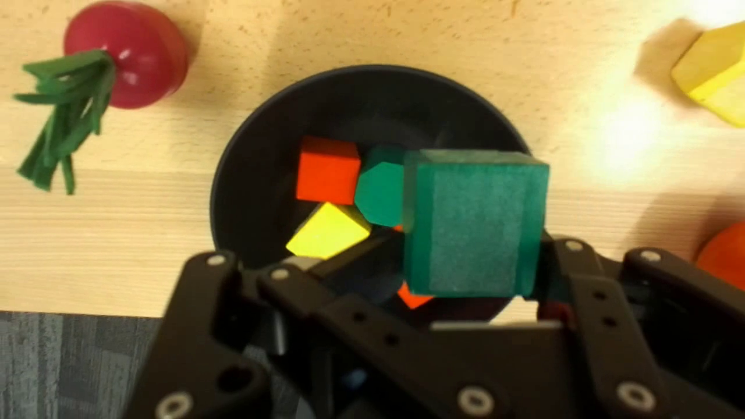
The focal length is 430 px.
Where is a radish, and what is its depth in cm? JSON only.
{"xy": [123, 66], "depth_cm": 19.5}
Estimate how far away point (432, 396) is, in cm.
6.9
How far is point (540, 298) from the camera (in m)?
0.130
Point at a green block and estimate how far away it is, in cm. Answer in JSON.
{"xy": [474, 190], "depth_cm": 12.5}
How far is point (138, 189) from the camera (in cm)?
28.4
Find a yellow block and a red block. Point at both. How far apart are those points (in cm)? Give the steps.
Yellow block: pixel (334, 228), depth ~ 24.7 cm
Red block: pixel (329, 157), depth ~ 22.9 cm
Gap across the image ~ 3.9 cm
Depth gap = 24.7 - 22.9 = 1.8 cm
Total distance = sqrt(gap across the image**2 + depth gap**2) = sqrt(3.9**2 + 1.8**2) = 4.3 cm
